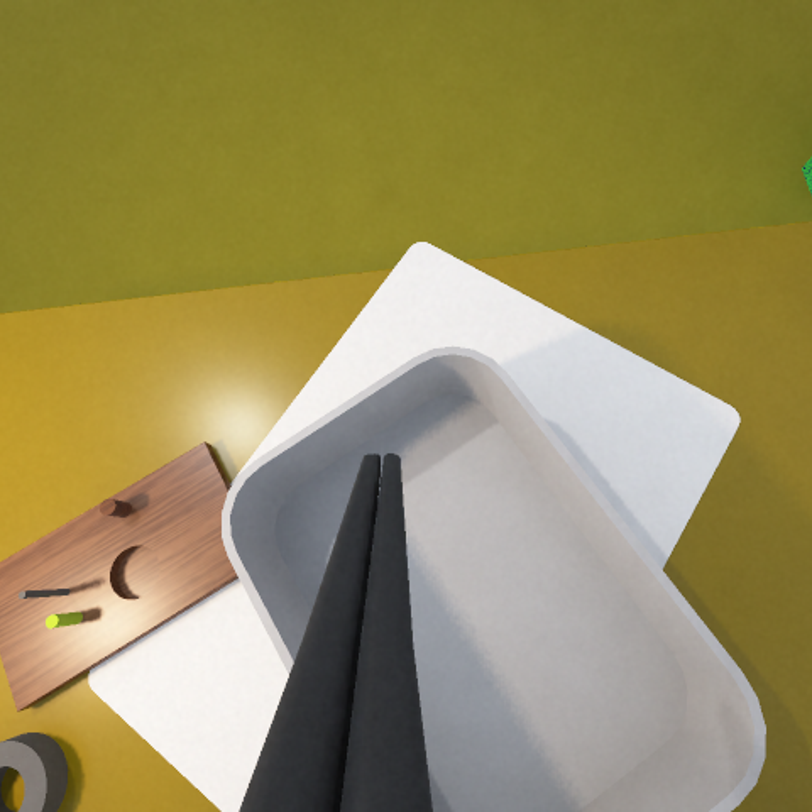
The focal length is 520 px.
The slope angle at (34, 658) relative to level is 0°.
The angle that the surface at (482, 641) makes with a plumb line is 90°.
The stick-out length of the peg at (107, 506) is 19 millimetres.
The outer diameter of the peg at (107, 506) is 12 millimetres.
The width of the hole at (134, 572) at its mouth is 37 millimetres.
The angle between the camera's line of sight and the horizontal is 72°.
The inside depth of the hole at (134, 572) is 9 millimetres.
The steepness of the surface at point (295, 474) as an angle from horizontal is 90°.
